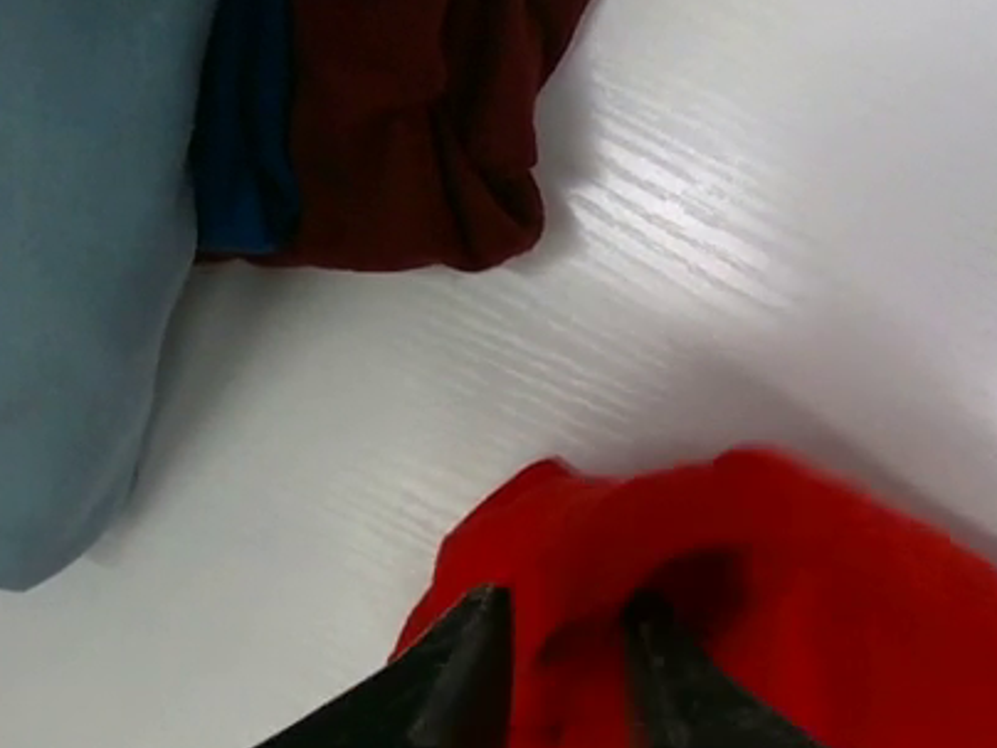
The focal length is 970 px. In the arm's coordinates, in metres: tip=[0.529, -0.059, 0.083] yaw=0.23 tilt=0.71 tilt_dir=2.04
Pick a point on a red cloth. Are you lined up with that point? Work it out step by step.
Red cloth: at (916, 613)
Going straight down, the gripper lands at: (578, 588)
Error right in the image ≈ 0.058 m
Error up in the image ≈ -0.011 m
Image right, in the arm's axes = (cos(yaw), sin(yaw)) = (cos(0.23), sin(0.23)) = (0.974, 0.228)
Image up, in the arm's axes = (-sin(yaw), cos(yaw)) = (-0.228, 0.974)
Move = error right × image right + error up × image up = 0.058 × (0.974, 0.228) + (-0.011) × (-0.228, 0.974) = (0.059, 0.003) m
Target = tip + move = (0.529, -0.059) + (0.059, 0.003) = (0.588, -0.056) m
Distance to move = √(0.059² + 0.003²) = 0.059 m
Lined up (within 0.02 m)? 0.059 ≥ 0.02, so no
